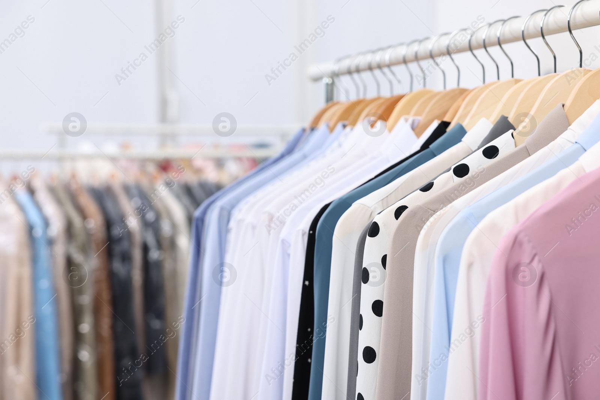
Q: Give me the direct distance from the shirt collar seen at (548,129) to the metal hanger hook seen at (544,36). (Unit: cm) Return JSON.
A: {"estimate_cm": 21}
Q: If I'm looking through this camera, how far away is the wooden hanger seen at (551,99)? (Unit: cm) Return JSON.
A: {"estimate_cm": 118}
Q: I'd like to know which is nearer the camera: the shirt collar seen at (548,129) or the surface at (302,309). Return JSON.
A: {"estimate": "shirt collar seen at (548,129)"}
Q: Estimate depth: the metal hanger hook seen at (544,36). (Unit: cm) Return JSON.
A: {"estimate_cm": 125}
Q: What's the range from the camera to the surface at (414,207)? (Unit: cm) Return JSON.
A: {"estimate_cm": 110}
